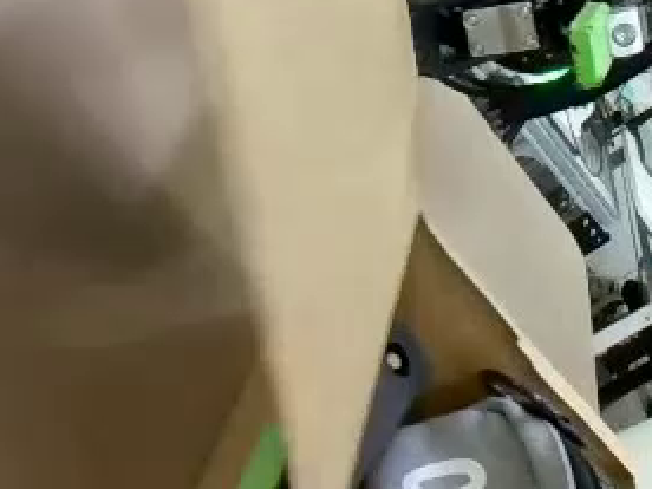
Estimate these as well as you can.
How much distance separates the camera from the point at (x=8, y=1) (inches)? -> 13.5 in.
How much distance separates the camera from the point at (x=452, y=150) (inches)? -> 26.8 in.
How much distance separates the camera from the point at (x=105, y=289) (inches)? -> 12.4 in.
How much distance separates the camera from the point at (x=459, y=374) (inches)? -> 15.1 in.
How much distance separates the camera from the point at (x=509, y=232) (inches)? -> 27.5 in.
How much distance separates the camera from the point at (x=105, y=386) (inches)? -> 11.5 in.
